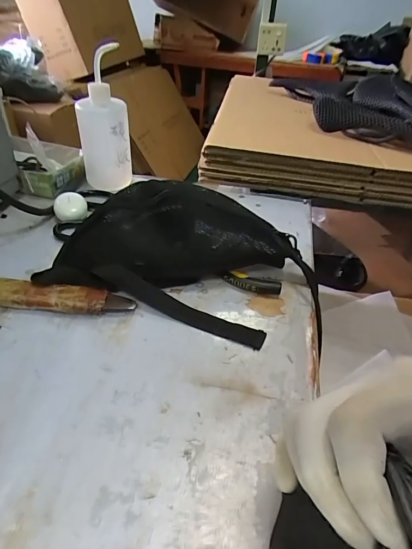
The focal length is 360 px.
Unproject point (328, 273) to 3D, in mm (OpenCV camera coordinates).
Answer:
(339, -4, 990)

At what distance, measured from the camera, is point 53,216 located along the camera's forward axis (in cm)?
53.6

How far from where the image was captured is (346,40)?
7.477 ft

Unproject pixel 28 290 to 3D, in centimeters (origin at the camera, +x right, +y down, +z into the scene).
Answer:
(-19.5, 1.8, 39.0)

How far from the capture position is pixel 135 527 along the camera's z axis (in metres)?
0.240

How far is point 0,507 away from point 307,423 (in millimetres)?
217

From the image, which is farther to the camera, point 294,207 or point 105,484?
point 294,207

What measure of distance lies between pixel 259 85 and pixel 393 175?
0.581 m

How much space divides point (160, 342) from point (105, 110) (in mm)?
369

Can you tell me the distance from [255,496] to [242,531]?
24mm

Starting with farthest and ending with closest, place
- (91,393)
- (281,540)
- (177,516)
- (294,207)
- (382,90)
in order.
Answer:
(382,90) → (294,207) → (91,393) → (177,516) → (281,540)

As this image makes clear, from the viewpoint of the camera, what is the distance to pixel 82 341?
35.9 centimetres

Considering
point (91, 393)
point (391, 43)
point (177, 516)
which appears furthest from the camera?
point (391, 43)

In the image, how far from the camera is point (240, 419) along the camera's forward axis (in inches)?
11.93

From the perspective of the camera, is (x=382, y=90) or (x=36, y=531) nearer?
(x=36, y=531)

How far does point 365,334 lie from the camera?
0.886 meters

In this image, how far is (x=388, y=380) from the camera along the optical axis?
0.175m

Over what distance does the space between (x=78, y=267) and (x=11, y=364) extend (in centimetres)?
11.7

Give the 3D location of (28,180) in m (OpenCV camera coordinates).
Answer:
(-0.280, -0.149, 0.564)

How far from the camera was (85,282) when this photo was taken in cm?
39.9

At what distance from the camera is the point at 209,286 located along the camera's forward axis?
0.437 meters

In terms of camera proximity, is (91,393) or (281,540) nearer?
(281,540)

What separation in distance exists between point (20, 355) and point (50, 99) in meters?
2.072
